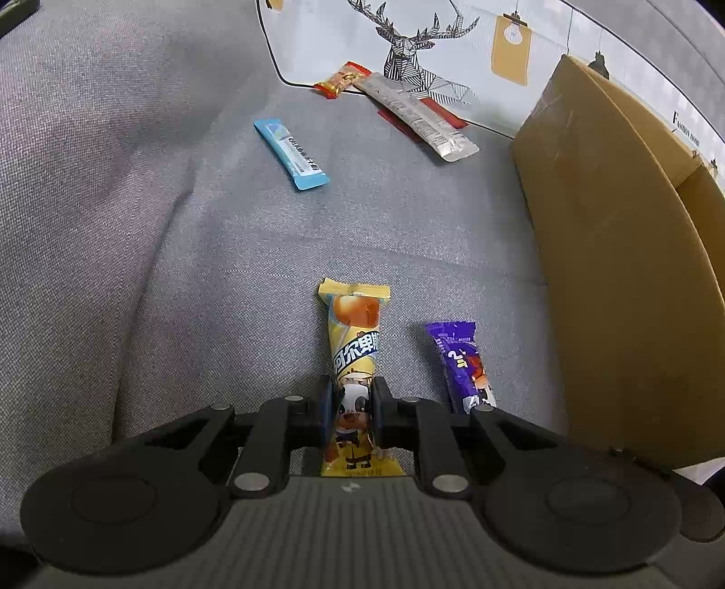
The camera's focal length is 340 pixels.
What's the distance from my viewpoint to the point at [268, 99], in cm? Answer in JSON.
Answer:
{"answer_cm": 27.1}
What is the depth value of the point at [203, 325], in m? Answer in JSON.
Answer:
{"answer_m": 0.176}
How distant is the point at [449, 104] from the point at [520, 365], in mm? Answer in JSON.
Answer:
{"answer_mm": 301}
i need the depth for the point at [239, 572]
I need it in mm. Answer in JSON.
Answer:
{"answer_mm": 37}
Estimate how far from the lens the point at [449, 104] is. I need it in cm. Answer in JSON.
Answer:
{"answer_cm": 33.2}
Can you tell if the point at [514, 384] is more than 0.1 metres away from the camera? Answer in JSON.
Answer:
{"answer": true}
